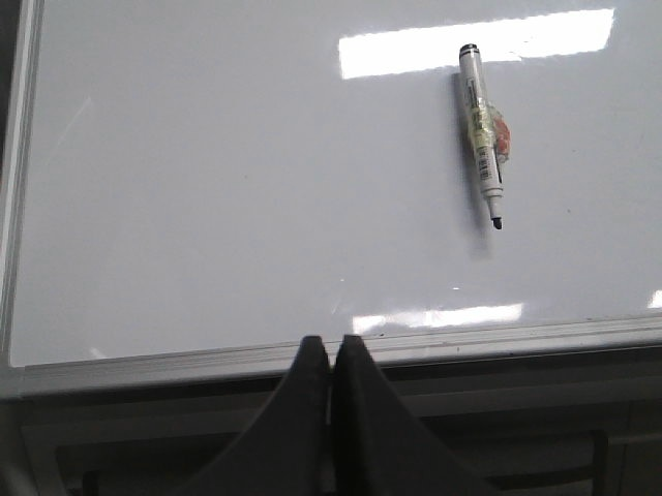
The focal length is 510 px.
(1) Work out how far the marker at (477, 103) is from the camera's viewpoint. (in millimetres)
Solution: about 352 mm
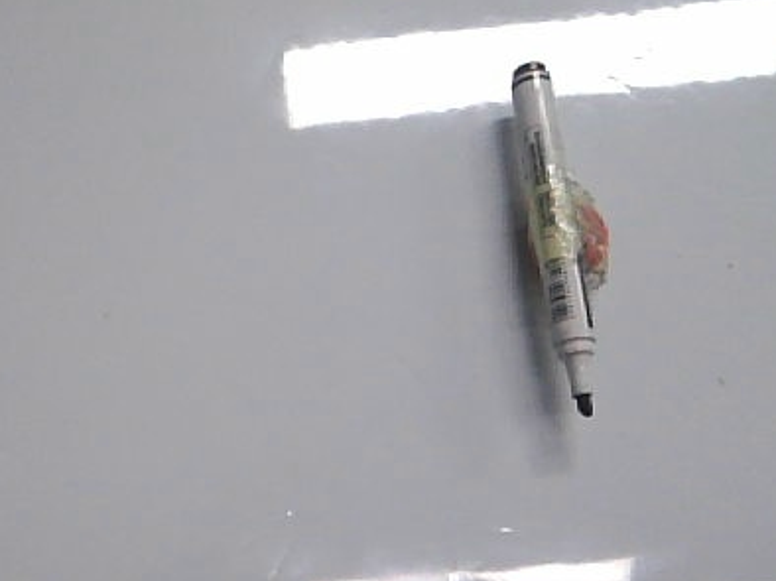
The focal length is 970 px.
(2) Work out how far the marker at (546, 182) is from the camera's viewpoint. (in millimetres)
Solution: about 351 mm
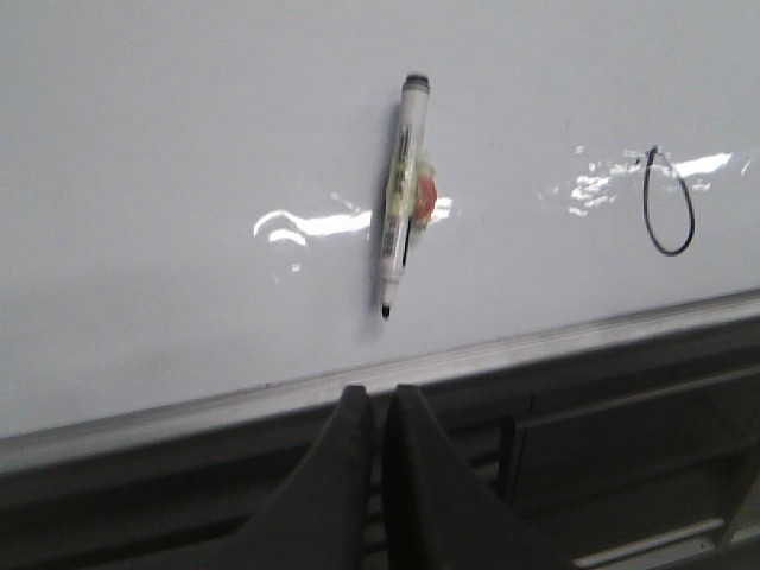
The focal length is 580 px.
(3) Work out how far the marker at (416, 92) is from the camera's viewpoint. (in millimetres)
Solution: about 320 mm
